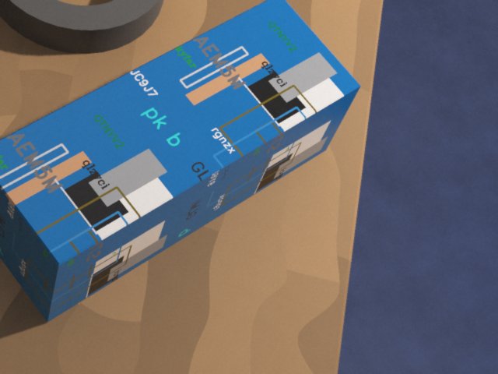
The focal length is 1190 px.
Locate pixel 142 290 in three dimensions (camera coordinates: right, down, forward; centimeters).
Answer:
(-5.8, 5.6, 65.1)

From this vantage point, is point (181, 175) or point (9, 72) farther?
point (9, 72)

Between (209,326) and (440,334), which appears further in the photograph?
(440,334)

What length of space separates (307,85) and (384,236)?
1178mm

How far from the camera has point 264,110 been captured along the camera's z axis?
25.13 inches

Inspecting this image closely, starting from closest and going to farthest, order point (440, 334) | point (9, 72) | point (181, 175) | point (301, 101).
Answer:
point (181, 175) < point (301, 101) < point (9, 72) < point (440, 334)

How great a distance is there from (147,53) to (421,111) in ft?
4.136

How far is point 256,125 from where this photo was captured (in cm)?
63.3

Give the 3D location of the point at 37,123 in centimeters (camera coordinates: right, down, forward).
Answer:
(-10.7, -3.2, 60.4)

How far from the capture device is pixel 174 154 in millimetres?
613

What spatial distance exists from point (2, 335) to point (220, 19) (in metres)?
0.251

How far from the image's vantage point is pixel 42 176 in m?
0.590

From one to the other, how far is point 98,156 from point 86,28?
0.406 ft

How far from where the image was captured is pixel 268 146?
0.638 meters

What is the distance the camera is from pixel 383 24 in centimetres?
201.1

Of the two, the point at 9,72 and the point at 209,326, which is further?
the point at 9,72

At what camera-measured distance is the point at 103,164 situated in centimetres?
60.1

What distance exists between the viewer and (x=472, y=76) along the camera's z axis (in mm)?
2000

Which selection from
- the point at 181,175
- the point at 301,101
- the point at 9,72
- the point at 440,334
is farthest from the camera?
the point at 440,334

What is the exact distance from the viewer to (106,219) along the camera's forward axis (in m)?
0.586

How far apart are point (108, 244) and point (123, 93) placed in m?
0.083

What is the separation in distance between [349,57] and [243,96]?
0.143 metres

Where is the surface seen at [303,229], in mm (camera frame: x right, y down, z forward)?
(32, 25, 692)
